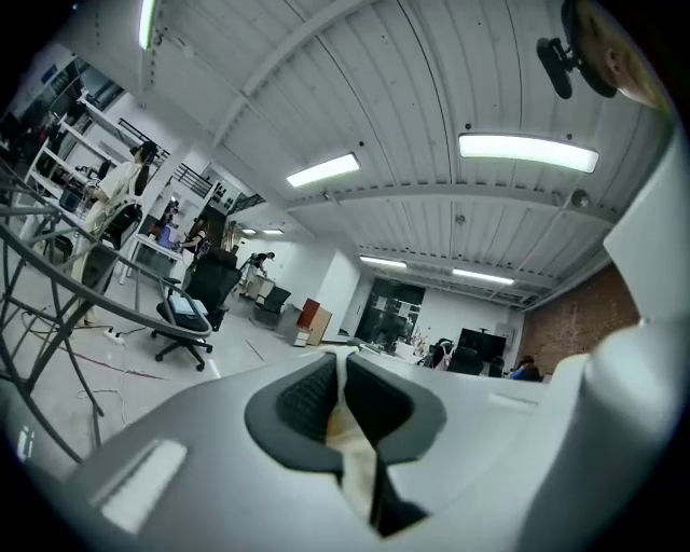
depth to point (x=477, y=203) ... 1.677m
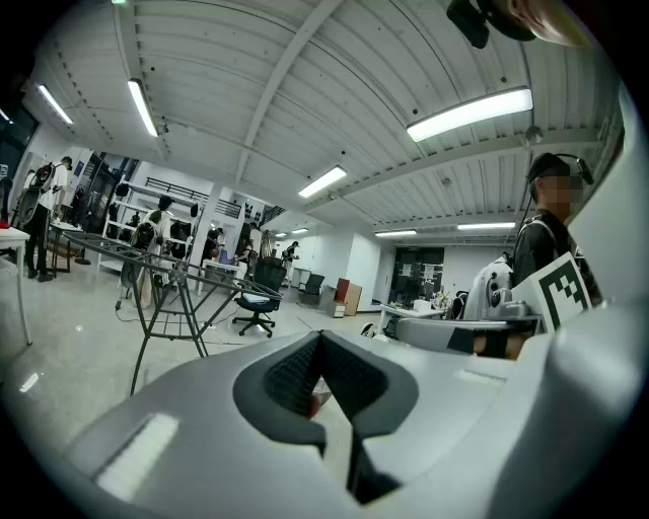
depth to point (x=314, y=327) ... 2.722m
